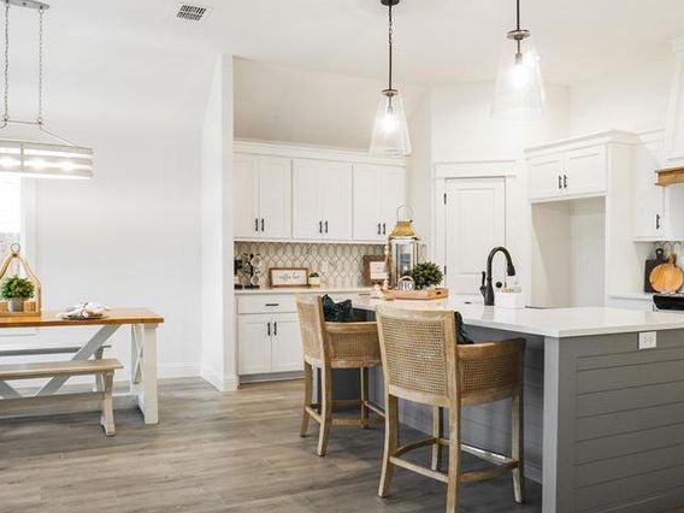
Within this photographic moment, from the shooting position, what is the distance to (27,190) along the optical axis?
5521mm

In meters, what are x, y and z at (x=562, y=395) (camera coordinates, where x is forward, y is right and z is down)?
(2.50, 0.86, 0.54)

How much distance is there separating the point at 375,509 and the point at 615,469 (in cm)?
103

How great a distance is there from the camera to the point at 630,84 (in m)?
5.83

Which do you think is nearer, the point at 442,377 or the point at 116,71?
the point at 442,377

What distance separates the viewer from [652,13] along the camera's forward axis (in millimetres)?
4592

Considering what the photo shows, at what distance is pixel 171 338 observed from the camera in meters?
6.07

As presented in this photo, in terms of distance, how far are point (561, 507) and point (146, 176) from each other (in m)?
4.74

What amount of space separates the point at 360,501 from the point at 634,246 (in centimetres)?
368

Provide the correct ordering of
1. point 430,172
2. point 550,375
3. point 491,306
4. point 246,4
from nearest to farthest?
1. point 550,375
2. point 491,306
3. point 246,4
4. point 430,172

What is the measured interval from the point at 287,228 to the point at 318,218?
353 millimetres

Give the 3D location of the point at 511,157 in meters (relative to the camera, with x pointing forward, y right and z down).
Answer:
(6.23, 1.65, -0.97)

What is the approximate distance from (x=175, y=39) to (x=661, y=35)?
383cm

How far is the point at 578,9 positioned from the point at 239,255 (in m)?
3.70

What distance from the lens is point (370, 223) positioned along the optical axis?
665 centimetres

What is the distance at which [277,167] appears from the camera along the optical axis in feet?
20.4

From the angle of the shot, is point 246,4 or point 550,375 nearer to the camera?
point 550,375

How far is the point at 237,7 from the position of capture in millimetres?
4396

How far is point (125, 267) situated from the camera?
5907 millimetres

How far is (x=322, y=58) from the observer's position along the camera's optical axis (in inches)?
217

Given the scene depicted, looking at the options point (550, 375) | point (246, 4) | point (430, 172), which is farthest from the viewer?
point (430, 172)

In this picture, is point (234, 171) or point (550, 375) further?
point (234, 171)

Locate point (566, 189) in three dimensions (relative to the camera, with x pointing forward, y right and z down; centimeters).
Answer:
(572, 200, -60)
